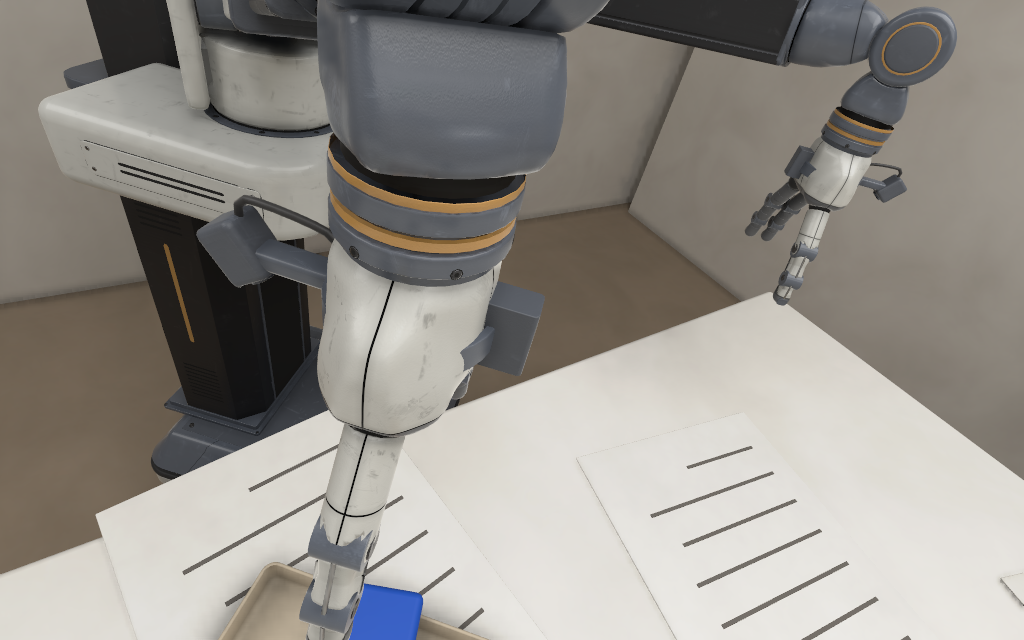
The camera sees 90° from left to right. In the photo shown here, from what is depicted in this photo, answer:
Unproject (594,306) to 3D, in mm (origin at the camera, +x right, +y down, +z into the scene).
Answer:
(335, -55, 2080)

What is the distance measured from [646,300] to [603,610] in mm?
1809

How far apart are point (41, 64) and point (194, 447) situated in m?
1.00

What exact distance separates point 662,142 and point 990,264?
1.36m

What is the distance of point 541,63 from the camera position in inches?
5.01

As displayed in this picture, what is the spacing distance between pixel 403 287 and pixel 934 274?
7.050 feet

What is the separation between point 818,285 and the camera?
2045mm

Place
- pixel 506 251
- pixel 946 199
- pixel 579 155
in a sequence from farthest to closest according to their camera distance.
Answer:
pixel 579 155, pixel 946 199, pixel 506 251

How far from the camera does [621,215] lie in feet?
8.95

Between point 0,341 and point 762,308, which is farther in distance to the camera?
point 0,341

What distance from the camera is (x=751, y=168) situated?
7.079 ft

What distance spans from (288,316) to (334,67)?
40.59 inches

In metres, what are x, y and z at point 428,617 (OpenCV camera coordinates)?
(-0.069, 0.244, 0.421)

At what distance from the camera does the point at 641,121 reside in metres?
2.48

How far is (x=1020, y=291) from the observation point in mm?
1561

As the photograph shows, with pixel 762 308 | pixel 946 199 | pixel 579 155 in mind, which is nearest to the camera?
pixel 762 308

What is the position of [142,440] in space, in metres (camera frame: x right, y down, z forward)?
(-0.921, 0.300, 1.277)

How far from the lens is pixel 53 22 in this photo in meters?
1.18

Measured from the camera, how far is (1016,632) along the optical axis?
1.831ft

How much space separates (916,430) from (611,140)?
6.478ft

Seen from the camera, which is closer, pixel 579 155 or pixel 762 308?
pixel 762 308

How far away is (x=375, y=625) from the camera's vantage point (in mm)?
396

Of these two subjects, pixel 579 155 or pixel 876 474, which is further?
pixel 579 155
